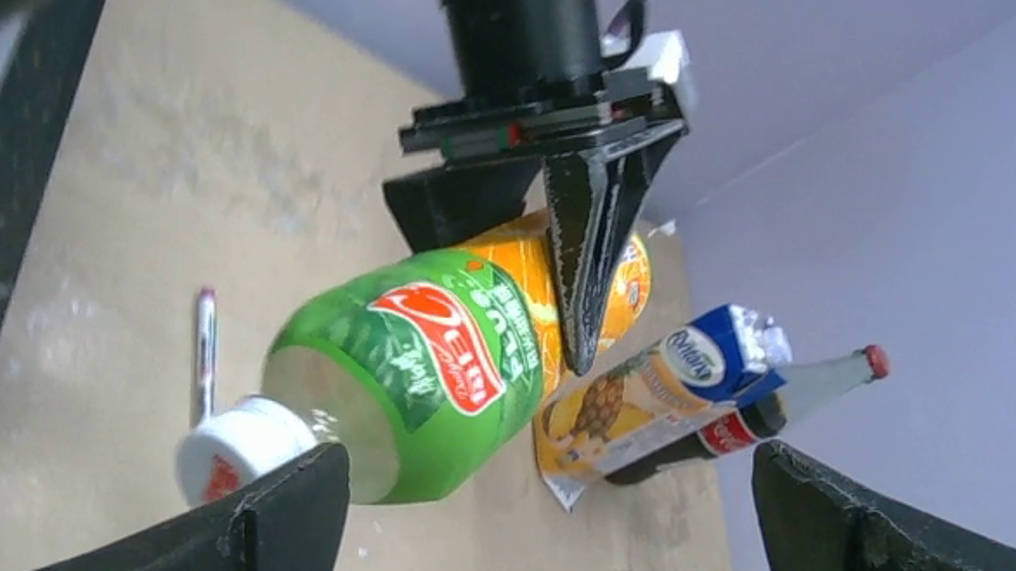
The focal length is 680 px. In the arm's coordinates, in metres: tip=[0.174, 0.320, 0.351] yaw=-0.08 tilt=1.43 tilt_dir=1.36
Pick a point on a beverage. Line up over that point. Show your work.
Beverage: at (425, 360)
Going straight down, the gripper lands at: (441, 497)
Offset right in the picture: about -0.019 m
Offset up in the picture: about 0.027 m
Picture right, in the arm's axes = (cos(yaw), sin(yaw)) = (cos(-0.08), sin(-0.08)) = (0.997, -0.080)
Picture up, in the arm's axes = (-sin(yaw), cos(yaw)) = (0.080, 0.997)
Move = offset right * picture right + offset up * picture up = -0.019 * (0.997, -0.080) + 0.027 * (0.080, 0.997) = (-0.017, 0.028) m
Goal = tip + move = (0.174, 0.320) + (-0.017, 0.028) = (0.157, 0.348) m
Length of the move = sqrt((-0.017)^2 + 0.028^2) = 0.033 m
Already lined up (within 0.02 m)? 0.033 >= 0.02, so no
